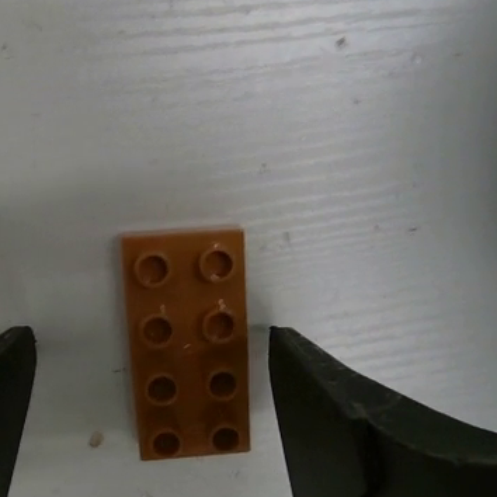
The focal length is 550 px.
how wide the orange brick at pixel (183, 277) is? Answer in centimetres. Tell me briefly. The orange brick at pixel (183, 277) measures 3.1cm across.
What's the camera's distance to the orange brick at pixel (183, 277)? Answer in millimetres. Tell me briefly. The orange brick at pixel (183, 277) appears at a camera distance of 140mm.
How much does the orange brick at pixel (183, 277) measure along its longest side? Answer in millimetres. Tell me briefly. End to end, the orange brick at pixel (183, 277) spans about 63mm.
